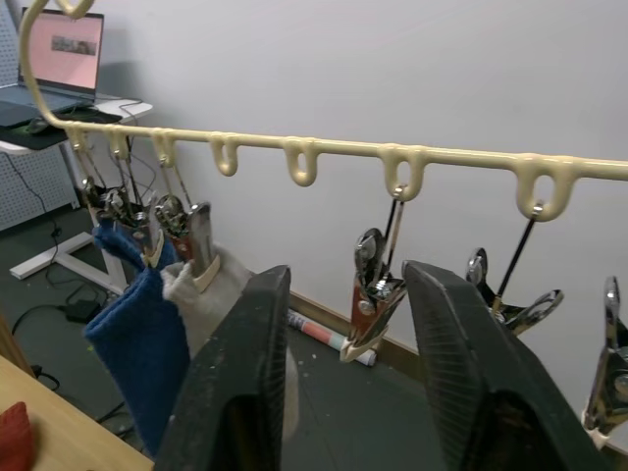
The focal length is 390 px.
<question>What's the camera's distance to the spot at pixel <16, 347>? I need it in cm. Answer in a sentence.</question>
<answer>The depth of the spot at pixel <16, 347> is 49.3 centimetres.</answer>
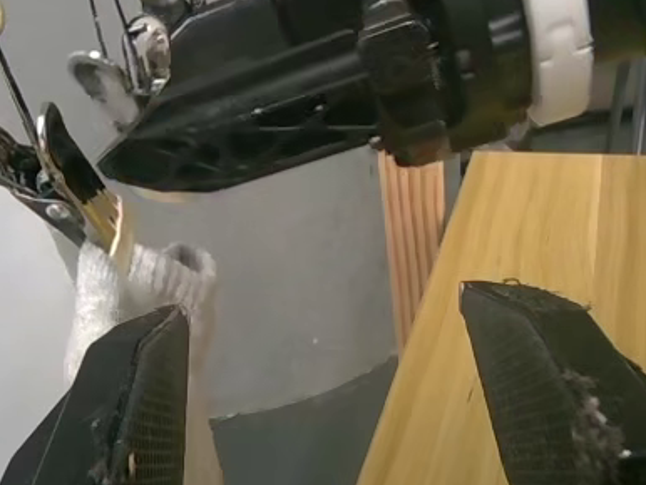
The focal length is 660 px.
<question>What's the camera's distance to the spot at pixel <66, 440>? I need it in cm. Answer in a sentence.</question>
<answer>The depth of the spot at pixel <66, 440> is 6.7 centimetres.</answer>
